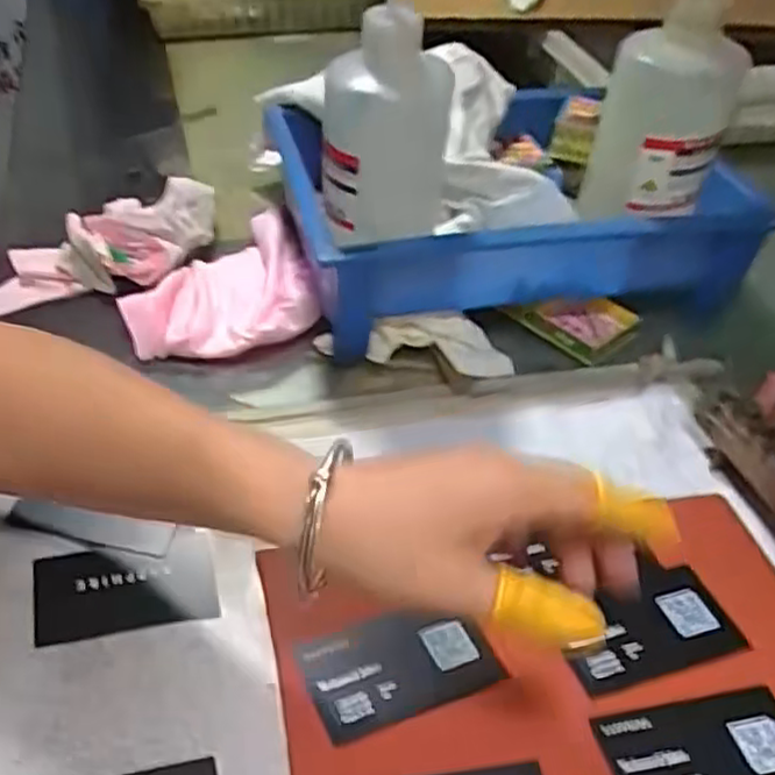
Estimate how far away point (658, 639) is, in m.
0.37
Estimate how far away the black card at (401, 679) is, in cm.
36.4
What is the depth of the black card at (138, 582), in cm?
39.6
